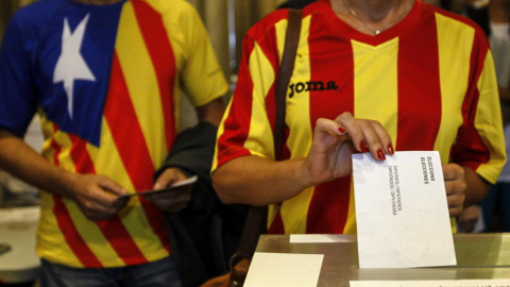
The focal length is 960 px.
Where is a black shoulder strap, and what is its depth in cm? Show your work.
Pixel: (279, 96)
Edge pixels: (248, 257), (299, 11)
Apparent span = √((299 - 248)² + (257 - 11)²) = 251 px
Real span ≈ 40.4 cm
Distance = focal length · real span / apparent span = 960 · 40.4 / 251 = 154.5 cm
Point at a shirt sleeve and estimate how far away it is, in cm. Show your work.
Pixel: (481, 121)
Edge pixels: (480, 175), (483, 41)
Apparent span = √((483 - 480)² + (175 - 41)²) = 134 px
Real span ≈ 21.6 cm
Distance = focal length · real span / apparent span = 960 · 21.6 / 134 = 154.7 cm
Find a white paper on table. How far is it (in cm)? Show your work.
Pixel: (402, 210)
Edge pixels: (389, 155), (414, 266)
Apparent span = √((414 - 389)² + (266 - 155)²) = 114 px
Real span ≈ 14.8 cm
Distance = focal length · real span / apparent span = 960 · 14.8 / 114 = 124.6 cm
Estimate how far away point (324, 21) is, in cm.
155.1
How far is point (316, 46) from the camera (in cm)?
153.6
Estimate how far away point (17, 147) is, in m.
1.932
